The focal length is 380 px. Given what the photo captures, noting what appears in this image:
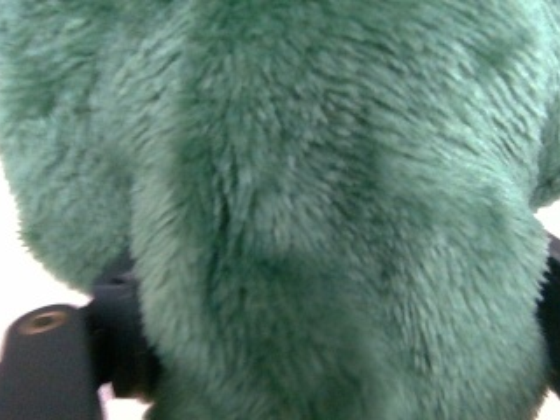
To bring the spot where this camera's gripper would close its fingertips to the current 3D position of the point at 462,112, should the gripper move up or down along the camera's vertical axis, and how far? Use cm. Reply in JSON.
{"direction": "up", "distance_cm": 2.4}

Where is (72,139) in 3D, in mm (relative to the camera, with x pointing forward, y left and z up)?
(76, 40, 14)

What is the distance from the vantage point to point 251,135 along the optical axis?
64mm

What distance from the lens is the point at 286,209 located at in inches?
2.55

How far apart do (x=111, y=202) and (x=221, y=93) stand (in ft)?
0.109

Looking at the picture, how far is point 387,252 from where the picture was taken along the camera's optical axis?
0.065 meters

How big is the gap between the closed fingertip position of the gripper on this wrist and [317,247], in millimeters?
48

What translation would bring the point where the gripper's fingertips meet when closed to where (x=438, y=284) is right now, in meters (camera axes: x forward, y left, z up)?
(-0.048, -0.010, -0.005)

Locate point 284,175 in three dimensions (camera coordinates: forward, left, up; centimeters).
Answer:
(6.5, -0.1, 0.6)

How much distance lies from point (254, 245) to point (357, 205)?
19 millimetres

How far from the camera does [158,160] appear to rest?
0.069 meters

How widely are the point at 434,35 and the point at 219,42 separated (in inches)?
1.40

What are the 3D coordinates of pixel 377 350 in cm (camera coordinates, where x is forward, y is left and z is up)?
(6.7, -1.7, -2.5)

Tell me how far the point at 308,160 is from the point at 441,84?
1.02 inches

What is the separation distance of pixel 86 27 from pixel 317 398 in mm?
78

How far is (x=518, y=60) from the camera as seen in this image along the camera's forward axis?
0.063 meters

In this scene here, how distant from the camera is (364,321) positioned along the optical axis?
6.7cm

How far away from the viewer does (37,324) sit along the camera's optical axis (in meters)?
0.069

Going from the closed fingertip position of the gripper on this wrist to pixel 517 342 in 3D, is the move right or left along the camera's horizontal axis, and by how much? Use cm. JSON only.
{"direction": "right", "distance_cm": 2.7}

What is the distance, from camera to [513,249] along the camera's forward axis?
0.066m

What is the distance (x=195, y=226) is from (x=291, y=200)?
0.017 m

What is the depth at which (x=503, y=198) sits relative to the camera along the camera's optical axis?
65 millimetres
